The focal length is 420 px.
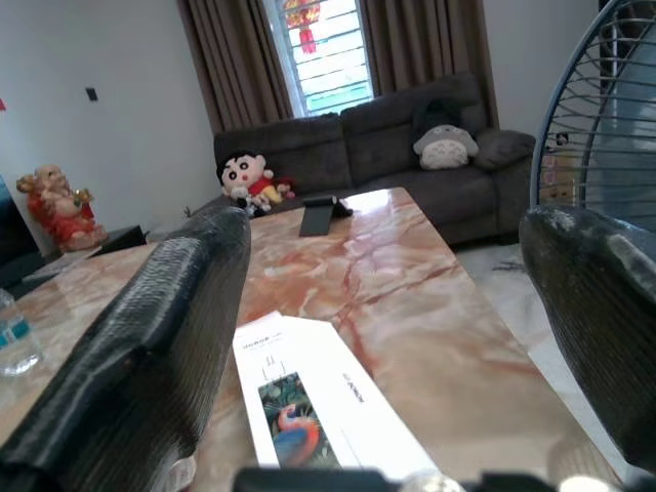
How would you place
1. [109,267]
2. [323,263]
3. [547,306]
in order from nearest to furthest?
[547,306] → [323,263] → [109,267]

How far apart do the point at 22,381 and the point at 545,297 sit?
2.063 ft

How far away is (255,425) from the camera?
0.304 m

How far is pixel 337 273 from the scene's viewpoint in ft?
1.963

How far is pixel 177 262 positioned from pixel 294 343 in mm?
341

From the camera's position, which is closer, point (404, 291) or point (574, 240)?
point (574, 240)

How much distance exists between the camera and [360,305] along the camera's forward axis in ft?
1.616

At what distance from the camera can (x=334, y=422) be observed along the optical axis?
0.289m

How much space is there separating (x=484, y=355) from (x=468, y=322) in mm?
53

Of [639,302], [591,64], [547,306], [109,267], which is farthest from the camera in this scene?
[109,267]

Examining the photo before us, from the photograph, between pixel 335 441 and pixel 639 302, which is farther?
pixel 335 441

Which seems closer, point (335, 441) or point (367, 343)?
point (335, 441)

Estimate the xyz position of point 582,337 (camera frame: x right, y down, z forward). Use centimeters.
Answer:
(4.9, 1.8, 7.8)

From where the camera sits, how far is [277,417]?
1.001ft

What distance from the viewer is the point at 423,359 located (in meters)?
0.372

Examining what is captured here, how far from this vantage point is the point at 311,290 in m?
0.565

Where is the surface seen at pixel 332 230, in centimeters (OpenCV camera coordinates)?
(1.3, -2.7, 79.7)

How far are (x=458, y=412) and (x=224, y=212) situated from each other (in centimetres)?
28.2

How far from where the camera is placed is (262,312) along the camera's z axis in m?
0.537

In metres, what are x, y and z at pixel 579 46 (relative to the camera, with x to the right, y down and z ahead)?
(0.158, -0.123, 0.253)

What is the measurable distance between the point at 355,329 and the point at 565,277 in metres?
0.375

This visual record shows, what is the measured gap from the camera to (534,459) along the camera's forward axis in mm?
257

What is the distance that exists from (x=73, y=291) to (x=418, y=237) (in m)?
0.700
